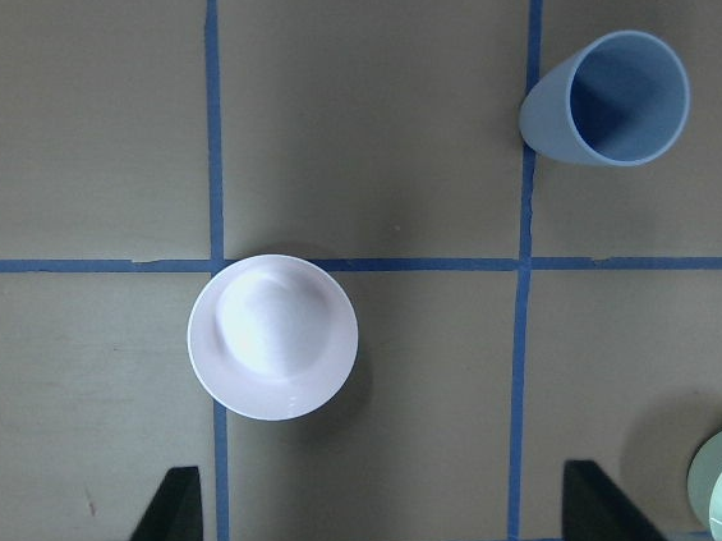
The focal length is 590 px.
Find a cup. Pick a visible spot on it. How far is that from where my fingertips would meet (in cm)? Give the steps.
Where the fingertips would meet: pixel (377, 476), depth ≈ 16.0 cm
Cup: pixel (611, 106), depth ≈ 41.6 cm
Ahead = object depth - fingertip depth = 41.6 - 16.0 = 25.6 cm
Right of the fingertips ≈ 18.4 cm
Down from the fingertips ≈ -16.7 cm
Straight-line distance = √(ahead² + right² + down²) = √(25.6² + 18.4² + (-16.7)²) = 35.7 cm
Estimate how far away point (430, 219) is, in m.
0.457
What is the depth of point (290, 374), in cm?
45.9
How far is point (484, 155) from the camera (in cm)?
45.4
